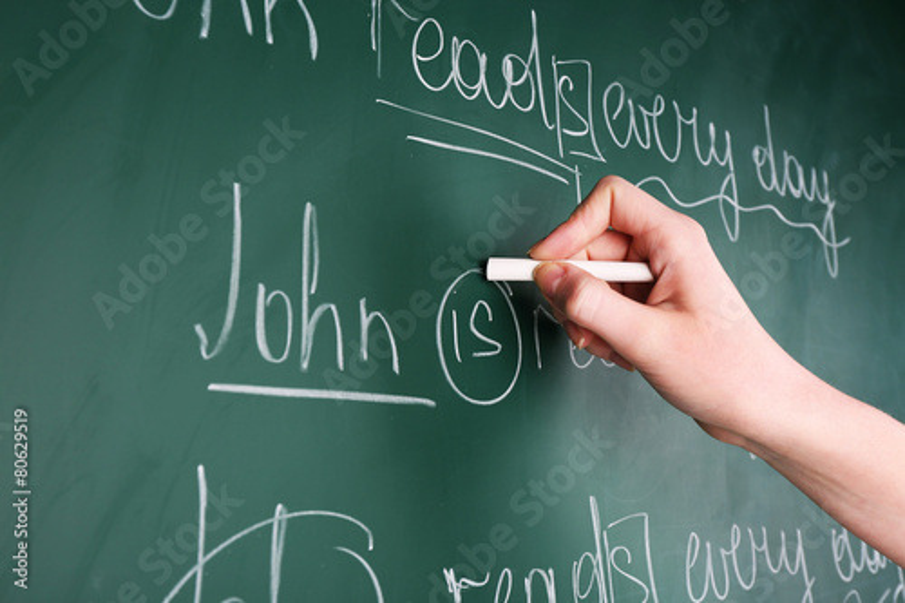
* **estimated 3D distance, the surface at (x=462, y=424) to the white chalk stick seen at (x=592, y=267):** 8.9 cm
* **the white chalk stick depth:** 43.9 cm
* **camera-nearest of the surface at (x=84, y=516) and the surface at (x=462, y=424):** The surface at (x=84, y=516)
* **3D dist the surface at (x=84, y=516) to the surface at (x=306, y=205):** 14.7 cm
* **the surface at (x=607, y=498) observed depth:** 49.4 cm
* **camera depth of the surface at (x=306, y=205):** 42.3 cm
